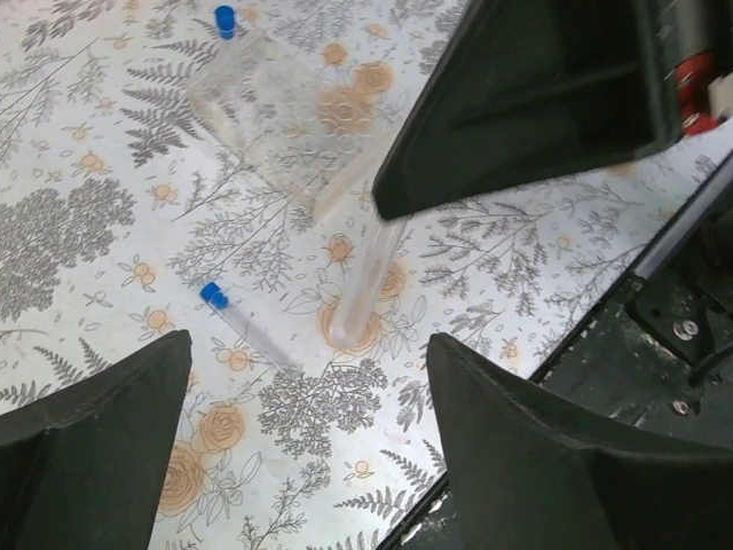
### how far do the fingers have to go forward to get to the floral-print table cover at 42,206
The floral-print table cover: 17.8 cm.

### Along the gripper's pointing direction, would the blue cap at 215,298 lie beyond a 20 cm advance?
no

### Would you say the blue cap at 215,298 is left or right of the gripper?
Confirmed: left.

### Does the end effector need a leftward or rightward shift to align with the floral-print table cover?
Easy: left.

